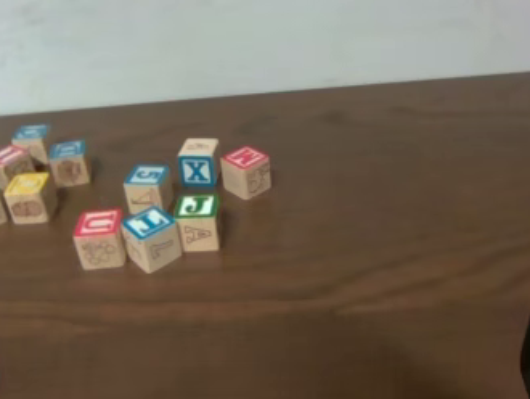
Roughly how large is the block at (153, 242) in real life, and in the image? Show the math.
True size ≈ 3.9 cm
Edges: (139, 214), (165, 264)
Apparent size = √((165 − 139)² + (264 − 214)²) = 56 px
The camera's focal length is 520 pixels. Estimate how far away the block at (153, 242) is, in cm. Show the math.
Depth = focal length × true size ÷ apparent size = 520 × 3.9 ÷ 56 = 36.2 cm
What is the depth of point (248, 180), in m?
0.425
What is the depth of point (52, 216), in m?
0.433
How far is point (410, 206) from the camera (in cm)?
40.7
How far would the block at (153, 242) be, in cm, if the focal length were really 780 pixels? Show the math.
Depth = focal length × true size ÷ apparent size = 780 × 3.9 ÷ 56 = 54.3 cm
